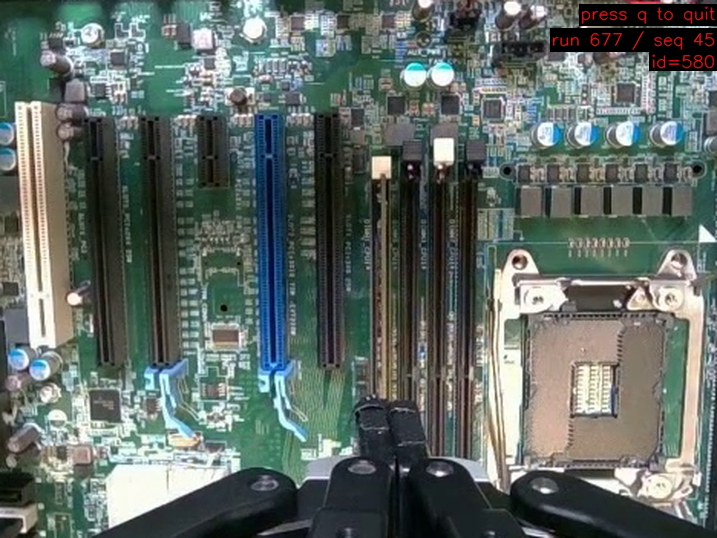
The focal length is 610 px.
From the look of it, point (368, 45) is 20.8 centimetres from the camera.
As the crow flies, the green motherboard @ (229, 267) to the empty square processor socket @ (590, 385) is 13.8 centimetres.
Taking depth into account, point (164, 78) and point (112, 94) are 2.0 centimetres apart.
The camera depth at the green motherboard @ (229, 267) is 21.9 centimetres.
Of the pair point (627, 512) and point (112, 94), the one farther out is point (112, 94).
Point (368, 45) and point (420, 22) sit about 2.0 centimetres from each other.
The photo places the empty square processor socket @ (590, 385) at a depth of 22.3 centimetres.
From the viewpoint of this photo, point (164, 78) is 20.9 centimetres away.
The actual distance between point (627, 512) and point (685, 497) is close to 15.8 centimetres.
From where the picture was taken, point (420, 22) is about 20.6 centimetres away.
